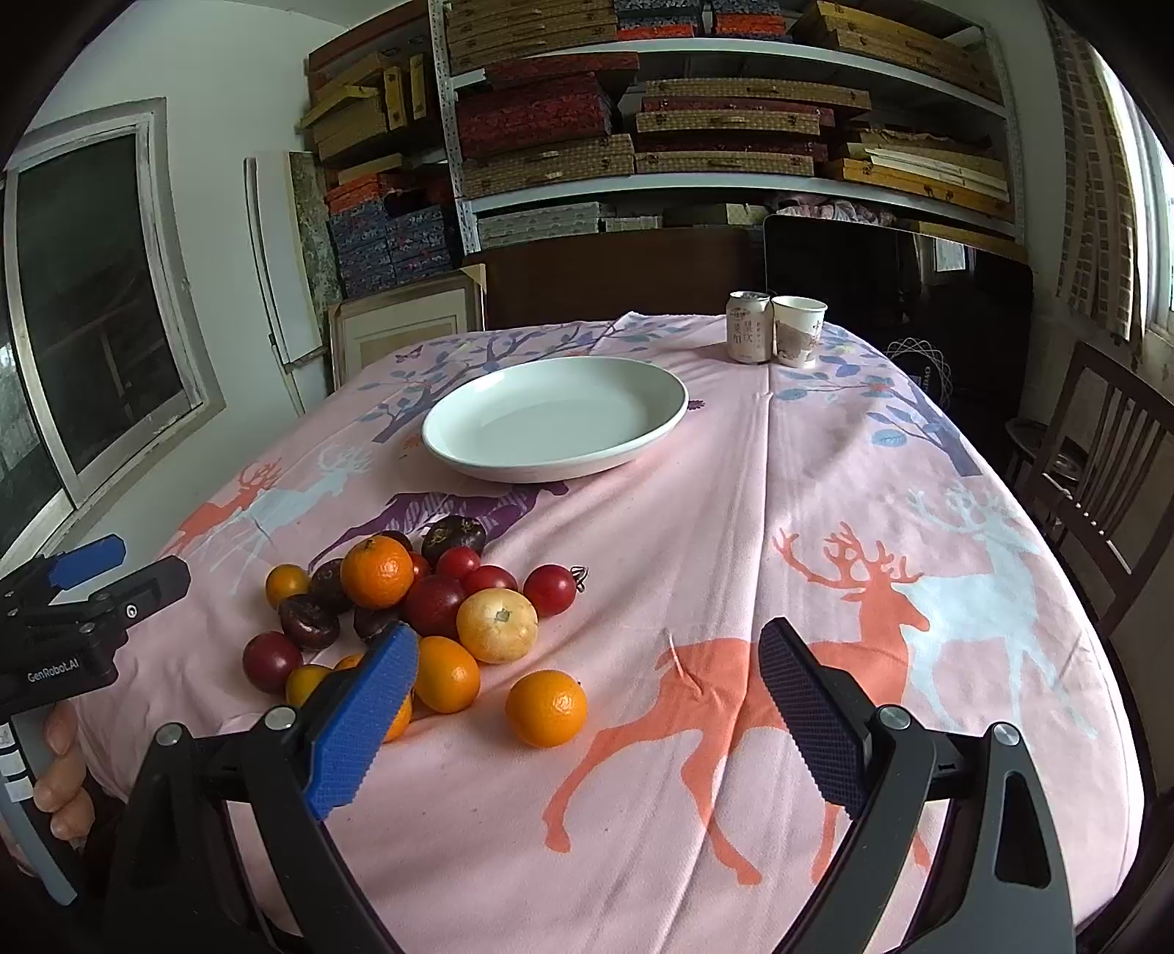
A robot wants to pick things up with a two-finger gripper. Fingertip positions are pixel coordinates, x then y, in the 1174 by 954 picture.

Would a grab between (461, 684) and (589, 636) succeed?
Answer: No

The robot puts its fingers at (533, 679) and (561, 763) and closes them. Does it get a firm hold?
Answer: Yes

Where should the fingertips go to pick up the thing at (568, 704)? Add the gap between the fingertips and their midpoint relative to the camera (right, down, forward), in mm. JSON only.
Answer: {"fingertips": [[491, 738], [608, 696]], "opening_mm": 59, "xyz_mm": [-19, 102, 193]}

